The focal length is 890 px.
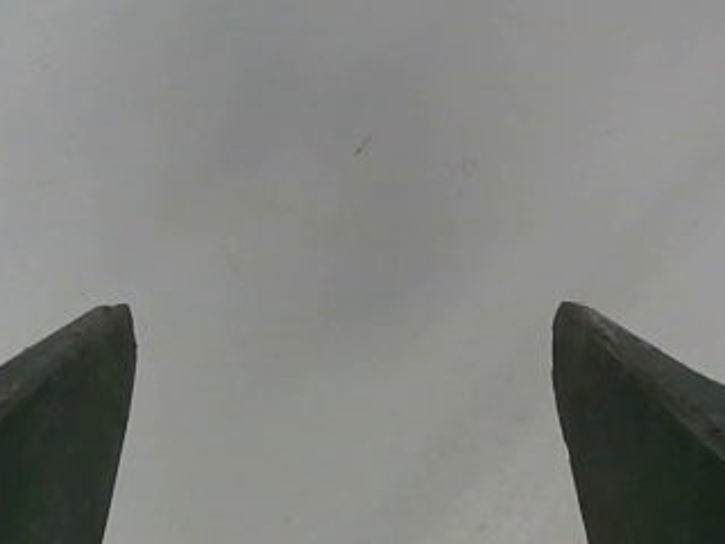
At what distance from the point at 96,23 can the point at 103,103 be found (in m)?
0.03

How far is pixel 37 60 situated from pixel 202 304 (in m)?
0.12

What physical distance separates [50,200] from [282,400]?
11.6cm

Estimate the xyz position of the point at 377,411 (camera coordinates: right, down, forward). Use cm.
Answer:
(0.5, 5.0, 32.1)

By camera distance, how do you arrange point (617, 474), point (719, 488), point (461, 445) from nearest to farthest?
point (719, 488) → point (617, 474) → point (461, 445)

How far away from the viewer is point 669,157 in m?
0.32

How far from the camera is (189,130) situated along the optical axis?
1.091 ft

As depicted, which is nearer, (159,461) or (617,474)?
(617,474)

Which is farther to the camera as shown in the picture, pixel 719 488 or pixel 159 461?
pixel 159 461

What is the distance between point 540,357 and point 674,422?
0.748ft

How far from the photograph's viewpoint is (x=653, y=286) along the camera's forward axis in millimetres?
321

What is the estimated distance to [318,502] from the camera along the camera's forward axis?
320 millimetres

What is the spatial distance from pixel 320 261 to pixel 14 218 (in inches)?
4.64

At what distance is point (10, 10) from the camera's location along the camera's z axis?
33.9 cm

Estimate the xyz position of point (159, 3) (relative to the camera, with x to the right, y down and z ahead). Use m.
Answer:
(-0.079, -0.104, 0.337)

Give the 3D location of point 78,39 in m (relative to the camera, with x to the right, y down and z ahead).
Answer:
(-0.111, -0.090, 0.337)

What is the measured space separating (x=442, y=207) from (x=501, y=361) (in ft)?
0.20

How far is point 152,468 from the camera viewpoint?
0.32 meters

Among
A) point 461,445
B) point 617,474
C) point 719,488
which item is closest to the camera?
point 719,488

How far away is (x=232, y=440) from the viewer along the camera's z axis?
323mm

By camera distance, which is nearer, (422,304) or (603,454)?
(603,454)

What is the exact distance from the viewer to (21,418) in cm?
10.0

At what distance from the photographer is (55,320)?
0.33 meters
